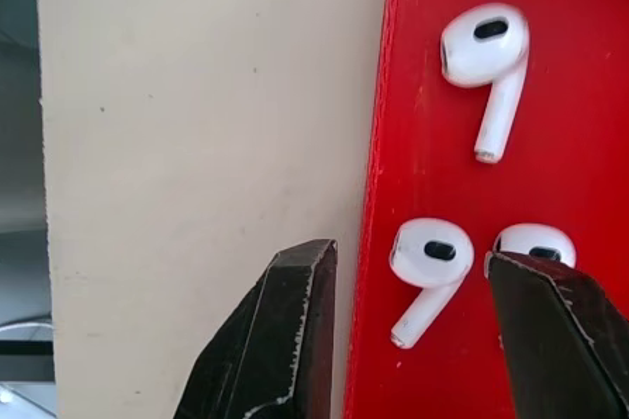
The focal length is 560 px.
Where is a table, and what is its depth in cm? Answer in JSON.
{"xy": [199, 106], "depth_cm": 11.7}
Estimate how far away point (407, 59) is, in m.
0.12
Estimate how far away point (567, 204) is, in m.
0.13
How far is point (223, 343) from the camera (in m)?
0.07
